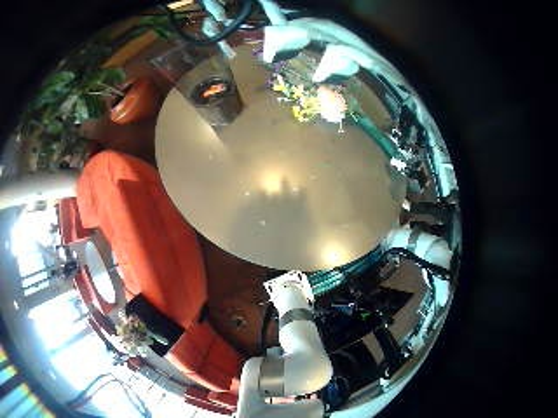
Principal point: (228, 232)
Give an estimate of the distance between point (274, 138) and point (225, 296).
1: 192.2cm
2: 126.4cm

2

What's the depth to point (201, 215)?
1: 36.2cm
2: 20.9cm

1

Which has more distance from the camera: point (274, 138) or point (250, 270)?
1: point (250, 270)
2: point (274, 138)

1

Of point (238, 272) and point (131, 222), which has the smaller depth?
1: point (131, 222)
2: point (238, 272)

1

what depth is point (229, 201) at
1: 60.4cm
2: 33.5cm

2

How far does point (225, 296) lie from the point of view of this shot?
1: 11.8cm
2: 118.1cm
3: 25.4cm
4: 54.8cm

2

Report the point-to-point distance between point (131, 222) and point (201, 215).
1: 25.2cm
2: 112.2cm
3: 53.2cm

3

